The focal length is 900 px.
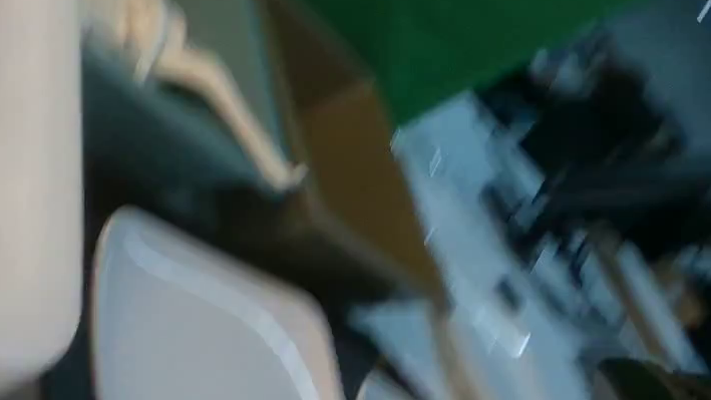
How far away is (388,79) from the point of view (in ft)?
3.17

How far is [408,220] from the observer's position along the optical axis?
0.79m

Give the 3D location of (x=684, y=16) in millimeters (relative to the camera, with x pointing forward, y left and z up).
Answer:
(4255, -1523, 852)

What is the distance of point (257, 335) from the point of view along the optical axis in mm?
564

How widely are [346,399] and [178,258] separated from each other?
7.43 inches

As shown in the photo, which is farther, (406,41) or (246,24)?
(406,41)

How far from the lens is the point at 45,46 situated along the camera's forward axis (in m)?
0.27

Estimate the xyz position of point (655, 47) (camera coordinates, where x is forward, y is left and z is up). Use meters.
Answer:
(4.364, -1.426, 0.727)

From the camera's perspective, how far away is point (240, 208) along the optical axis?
2.030 ft

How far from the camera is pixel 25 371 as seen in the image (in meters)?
0.21

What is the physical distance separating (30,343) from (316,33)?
0.63 metres

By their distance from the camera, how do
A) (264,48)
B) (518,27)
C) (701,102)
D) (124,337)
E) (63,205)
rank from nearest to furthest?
(63,205) → (124,337) → (264,48) → (518,27) → (701,102)

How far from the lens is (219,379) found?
50.8 centimetres

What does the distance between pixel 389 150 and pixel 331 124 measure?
6.9 cm

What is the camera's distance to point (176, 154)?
0.56 meters

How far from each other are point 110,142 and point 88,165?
2.0cm

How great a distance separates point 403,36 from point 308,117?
5.10 inches

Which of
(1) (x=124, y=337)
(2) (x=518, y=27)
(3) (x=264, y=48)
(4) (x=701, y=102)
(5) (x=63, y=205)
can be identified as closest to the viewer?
(5) (x=63, y=205)

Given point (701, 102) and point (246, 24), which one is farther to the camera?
point (701, 102)

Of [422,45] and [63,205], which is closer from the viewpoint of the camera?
[63,205]

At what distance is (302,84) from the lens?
87.8 cm

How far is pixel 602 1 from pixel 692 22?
12.032 ft

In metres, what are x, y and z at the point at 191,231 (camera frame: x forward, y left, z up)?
(0.572, 0.104, -0.020)
